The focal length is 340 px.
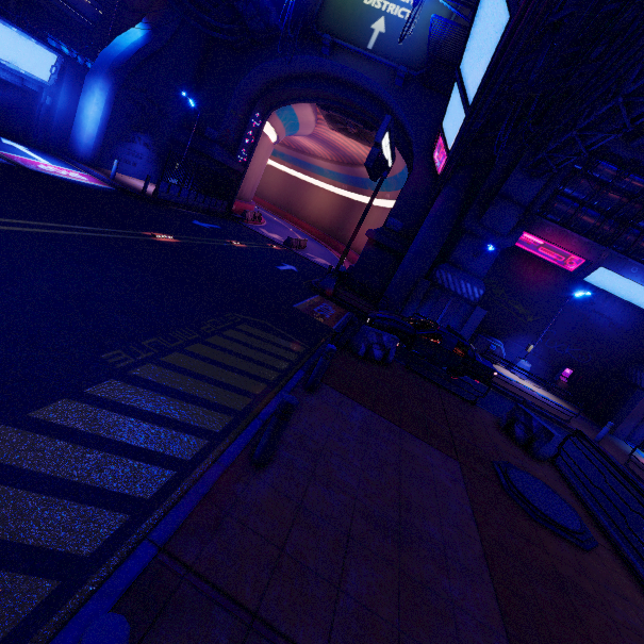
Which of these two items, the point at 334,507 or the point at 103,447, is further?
the point at 334,507

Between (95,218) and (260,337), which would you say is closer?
(260,337)

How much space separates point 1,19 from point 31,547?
21798mm

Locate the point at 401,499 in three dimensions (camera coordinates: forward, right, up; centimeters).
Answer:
(543, 125, -278)

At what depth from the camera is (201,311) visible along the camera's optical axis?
8744mm

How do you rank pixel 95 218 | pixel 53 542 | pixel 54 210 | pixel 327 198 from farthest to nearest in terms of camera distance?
pixel 327 198 → pixel 95 218 → pixel 54 210 → pixel 53 542

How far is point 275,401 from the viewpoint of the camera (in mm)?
6215

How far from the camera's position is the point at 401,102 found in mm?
20544

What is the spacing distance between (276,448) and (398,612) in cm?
237

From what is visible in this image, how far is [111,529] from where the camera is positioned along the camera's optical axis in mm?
3269

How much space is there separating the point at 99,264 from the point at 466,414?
1109 centimetres

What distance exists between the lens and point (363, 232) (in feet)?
144

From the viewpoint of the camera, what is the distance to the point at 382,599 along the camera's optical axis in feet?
12.3

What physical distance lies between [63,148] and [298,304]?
17840 millimetres

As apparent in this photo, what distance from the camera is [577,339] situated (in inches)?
856

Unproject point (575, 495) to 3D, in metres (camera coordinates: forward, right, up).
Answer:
(8.87, 6.41, -4.38)

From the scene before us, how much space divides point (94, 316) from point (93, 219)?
695cm

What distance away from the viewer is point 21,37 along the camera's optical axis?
1474cm

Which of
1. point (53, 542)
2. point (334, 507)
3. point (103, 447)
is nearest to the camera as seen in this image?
point (53, 542)

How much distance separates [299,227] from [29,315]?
183 ft

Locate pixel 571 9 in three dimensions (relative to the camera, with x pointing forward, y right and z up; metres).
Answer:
(9.42, 6.90, 8.70)

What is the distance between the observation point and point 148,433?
448 cm

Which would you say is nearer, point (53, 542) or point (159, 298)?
point (53, 542)
